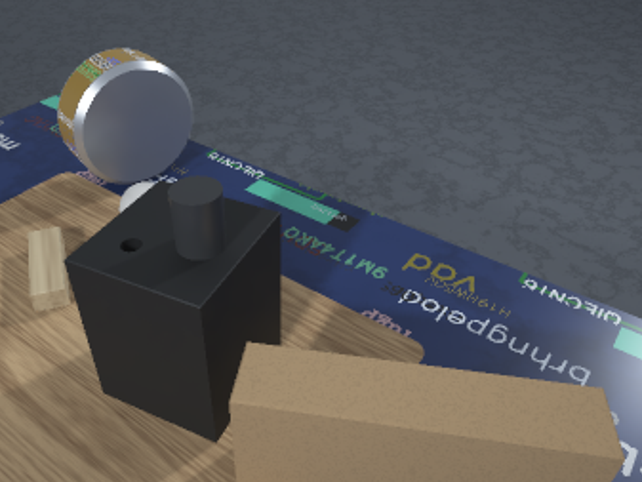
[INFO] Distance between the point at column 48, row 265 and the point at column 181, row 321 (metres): 0.146 m
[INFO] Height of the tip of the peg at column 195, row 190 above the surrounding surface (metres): 0.025 m
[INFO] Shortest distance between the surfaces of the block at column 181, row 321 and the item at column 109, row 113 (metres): 0.121 m
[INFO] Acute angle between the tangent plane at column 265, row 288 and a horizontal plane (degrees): 90 degrees
